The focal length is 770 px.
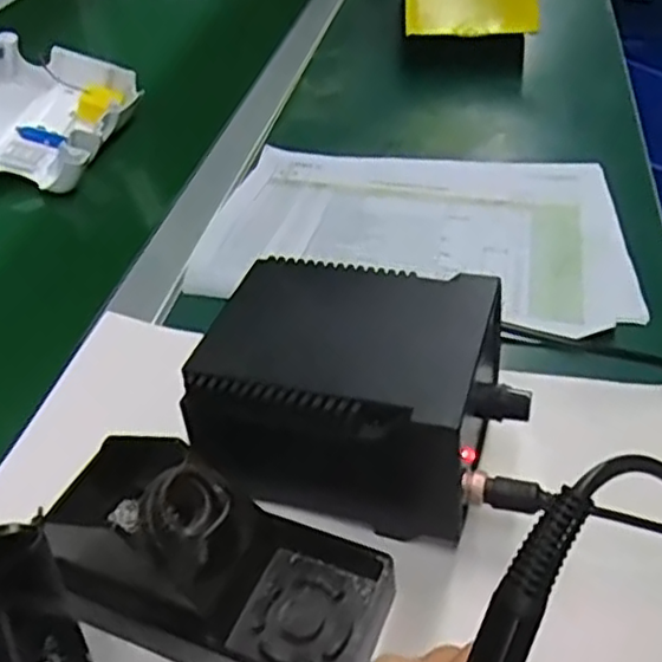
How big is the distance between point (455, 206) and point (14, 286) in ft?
1.280

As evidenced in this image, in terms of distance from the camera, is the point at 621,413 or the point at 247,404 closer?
the point at 247,404

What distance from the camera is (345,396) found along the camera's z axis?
0.356 meters

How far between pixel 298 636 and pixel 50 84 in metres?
0.577

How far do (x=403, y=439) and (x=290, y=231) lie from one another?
26.6 cm

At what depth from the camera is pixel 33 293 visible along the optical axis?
68.8cm

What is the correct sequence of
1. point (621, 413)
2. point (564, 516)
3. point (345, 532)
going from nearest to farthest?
1. point (564, 516)
2. point (345, 532)
3. point (621, 413)

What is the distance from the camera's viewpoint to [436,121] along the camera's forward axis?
0.735 metres

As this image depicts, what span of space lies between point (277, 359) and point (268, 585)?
105 mm

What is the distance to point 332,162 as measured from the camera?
2.183 feet

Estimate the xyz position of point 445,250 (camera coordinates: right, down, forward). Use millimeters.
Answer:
(85, -60, 568)

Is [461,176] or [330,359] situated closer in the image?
[330,359]

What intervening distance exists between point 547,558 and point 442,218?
16.80 inches

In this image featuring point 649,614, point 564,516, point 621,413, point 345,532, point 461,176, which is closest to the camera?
point 564,516

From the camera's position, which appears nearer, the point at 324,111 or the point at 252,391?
the point at 252,391

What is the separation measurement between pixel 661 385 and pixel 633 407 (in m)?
0.021

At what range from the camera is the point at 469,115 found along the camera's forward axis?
74.8 cm

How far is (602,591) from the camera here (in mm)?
366

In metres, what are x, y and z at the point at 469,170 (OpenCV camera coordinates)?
(0.118, -0.136, 0.646)

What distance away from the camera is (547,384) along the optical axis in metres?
0.458

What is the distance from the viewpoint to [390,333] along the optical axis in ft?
1.277

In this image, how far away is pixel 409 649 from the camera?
14.46 inches

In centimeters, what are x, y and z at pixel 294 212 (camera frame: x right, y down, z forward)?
(-2.8, -9.3, 60.3)
